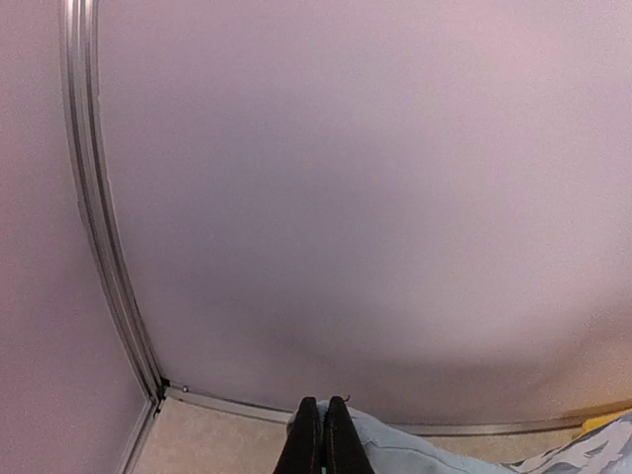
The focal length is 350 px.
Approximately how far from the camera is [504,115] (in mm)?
290

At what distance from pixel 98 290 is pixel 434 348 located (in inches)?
18.60

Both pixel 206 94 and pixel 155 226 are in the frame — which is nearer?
pixel 206 94

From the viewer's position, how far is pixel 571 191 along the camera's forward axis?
31.7cm

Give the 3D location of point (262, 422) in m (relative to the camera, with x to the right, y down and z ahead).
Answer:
(-0.093, 0.315, 0.536)

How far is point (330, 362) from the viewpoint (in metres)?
0.488

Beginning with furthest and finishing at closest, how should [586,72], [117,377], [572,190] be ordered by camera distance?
[117,377] > [572,190] > [586,72]

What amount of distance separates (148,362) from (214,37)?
514 millimetres

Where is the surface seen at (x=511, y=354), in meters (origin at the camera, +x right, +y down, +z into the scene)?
(0.293, 0.176, 0.451)

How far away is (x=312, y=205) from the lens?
0.363m

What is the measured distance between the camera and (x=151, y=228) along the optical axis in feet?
1.311

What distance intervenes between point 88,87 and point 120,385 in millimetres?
444

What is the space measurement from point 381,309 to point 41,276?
1.319 ft

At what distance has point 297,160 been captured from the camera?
339 millimetres

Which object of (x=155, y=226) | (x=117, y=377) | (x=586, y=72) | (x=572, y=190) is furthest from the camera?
(x=117, y=377)

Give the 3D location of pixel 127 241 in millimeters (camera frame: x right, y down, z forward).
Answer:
(-248, 5, 414)

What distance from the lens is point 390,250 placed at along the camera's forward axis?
38.1cm

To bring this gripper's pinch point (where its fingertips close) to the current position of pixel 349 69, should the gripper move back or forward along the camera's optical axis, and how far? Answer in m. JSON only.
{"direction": "forward", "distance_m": 0.195}

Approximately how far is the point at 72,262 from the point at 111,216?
0.077m

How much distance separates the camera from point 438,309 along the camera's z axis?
1.373ft

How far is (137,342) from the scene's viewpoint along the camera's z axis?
49.2 centimetres

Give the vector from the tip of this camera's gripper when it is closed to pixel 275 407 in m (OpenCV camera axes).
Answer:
(-0.076, 0.252, 0.477)

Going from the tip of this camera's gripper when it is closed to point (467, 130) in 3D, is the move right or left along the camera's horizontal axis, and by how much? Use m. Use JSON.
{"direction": "right", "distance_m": 0.144}

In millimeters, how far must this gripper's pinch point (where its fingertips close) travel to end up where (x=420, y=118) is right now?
282

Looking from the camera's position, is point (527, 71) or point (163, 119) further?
point (163, 119)

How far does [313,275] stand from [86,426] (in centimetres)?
39.1

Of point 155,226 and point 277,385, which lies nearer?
point 155,226
